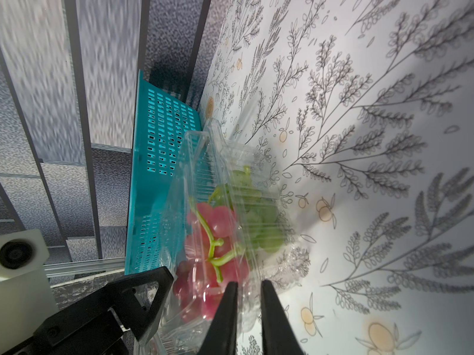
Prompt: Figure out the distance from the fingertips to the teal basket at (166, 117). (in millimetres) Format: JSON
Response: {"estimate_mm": 273}

